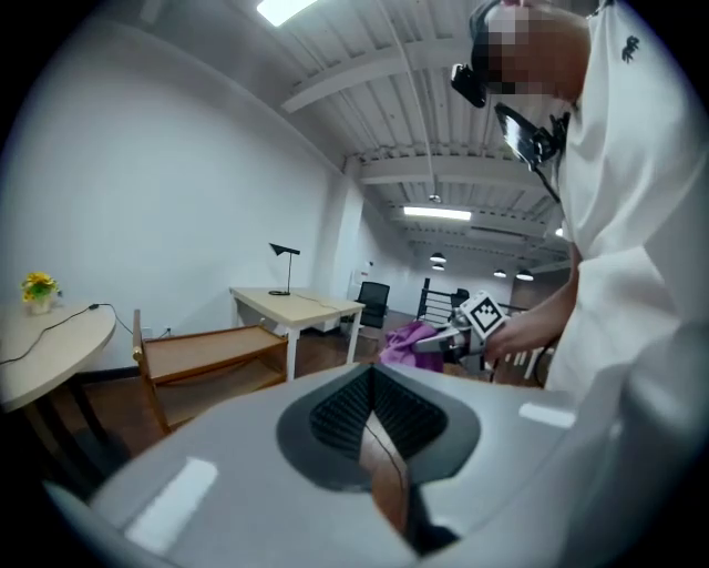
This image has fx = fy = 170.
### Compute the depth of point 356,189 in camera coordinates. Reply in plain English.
Its depth is about 263 cm.

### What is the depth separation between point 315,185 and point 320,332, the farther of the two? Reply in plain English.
About 38 cm further away.

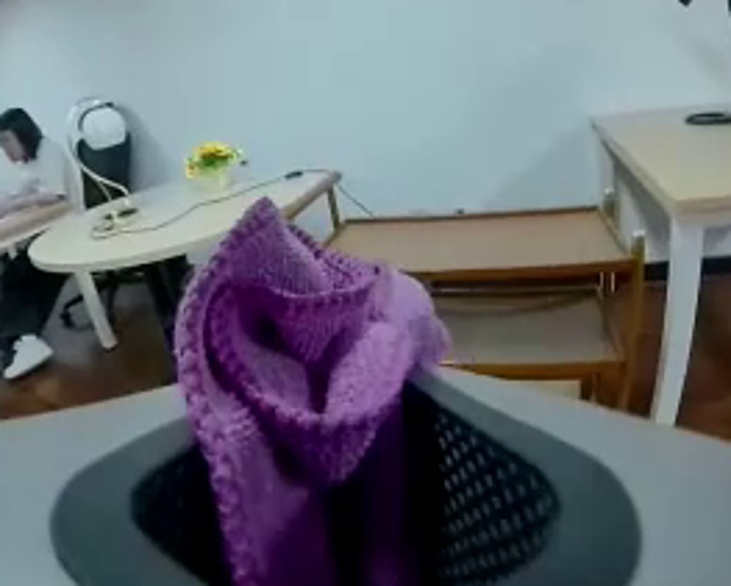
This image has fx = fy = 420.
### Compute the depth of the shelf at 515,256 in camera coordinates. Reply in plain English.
Its depth is about 72 cm.

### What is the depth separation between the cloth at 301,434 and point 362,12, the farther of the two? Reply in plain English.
About 135 cm further away.

